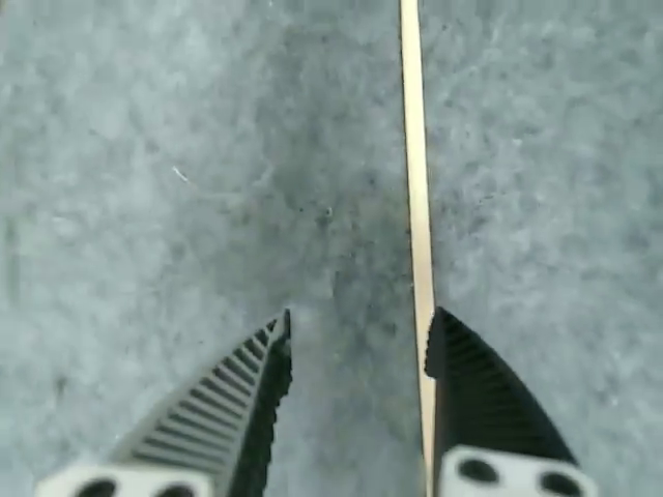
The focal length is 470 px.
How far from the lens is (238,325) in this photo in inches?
6.58

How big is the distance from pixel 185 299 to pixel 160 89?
0.08 m

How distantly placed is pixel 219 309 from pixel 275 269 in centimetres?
2.6

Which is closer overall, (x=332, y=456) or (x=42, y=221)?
(x=332, y=456)

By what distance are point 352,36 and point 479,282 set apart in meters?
0.09

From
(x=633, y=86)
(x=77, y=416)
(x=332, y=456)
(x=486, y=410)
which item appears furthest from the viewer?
(x=77, y=416)

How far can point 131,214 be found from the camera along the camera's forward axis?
0.582ft

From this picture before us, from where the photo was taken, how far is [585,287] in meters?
0.14

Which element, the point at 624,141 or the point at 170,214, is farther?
the point at 170,214

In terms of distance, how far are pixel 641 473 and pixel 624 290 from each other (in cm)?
5.6

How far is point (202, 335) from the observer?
0.17 m

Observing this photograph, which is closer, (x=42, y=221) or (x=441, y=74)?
(x=441, y=74)

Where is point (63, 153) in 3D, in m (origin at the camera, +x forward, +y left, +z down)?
(0.185, 0.105, -0.038)

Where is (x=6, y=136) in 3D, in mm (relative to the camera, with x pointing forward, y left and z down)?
(191, 132, -46)

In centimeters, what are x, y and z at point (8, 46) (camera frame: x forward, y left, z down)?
(19.1, 13.2, -8.4)

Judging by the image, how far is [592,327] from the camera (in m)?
0.14

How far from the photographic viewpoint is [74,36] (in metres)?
0.18

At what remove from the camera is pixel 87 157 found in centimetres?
18.2

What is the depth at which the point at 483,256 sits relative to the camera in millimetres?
148

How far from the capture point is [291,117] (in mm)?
162

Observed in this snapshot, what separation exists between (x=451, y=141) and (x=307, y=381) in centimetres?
9.4

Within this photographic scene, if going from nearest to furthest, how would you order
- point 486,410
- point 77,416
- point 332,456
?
point 486,410 → point 332,456 → point 77,416

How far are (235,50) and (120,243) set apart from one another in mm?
84
